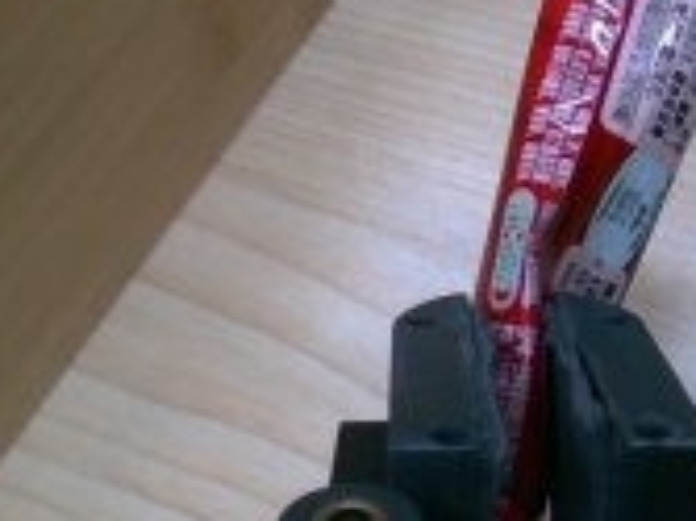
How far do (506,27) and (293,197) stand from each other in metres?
0.055

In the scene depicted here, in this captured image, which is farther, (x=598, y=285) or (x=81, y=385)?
(x=81, y=385)

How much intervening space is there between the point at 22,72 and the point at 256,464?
0.066m

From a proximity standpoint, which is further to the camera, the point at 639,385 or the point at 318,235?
the point at 318,235

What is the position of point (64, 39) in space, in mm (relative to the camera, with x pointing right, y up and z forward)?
(-40, 31, 135)

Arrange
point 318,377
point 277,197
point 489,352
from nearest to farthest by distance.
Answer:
1. point 489,352
2. point 318,377
3. point 277,197

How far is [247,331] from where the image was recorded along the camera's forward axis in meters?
0.155

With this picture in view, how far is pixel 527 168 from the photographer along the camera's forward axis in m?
0.093

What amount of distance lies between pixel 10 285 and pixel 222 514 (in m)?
0.047

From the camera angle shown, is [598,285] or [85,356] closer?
[598,285]

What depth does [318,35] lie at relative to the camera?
0.187 m

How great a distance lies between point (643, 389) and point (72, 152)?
9.8cm

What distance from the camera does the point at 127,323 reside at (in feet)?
0.529

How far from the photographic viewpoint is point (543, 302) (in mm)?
95

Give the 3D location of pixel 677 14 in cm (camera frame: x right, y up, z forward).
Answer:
(3.2, 2.4, 8.6)

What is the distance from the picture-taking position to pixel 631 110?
0.293 feet

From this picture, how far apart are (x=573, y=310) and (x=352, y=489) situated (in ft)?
0.112

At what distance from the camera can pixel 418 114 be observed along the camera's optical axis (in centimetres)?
17.1

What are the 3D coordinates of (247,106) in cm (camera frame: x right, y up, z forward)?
(-1.8, 2.9, 17.8)

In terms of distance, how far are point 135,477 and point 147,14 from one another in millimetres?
73

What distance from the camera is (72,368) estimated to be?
158mm

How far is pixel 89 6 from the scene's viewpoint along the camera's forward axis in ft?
0.449

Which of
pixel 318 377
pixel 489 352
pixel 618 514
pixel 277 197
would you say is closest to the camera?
pixel 618 514
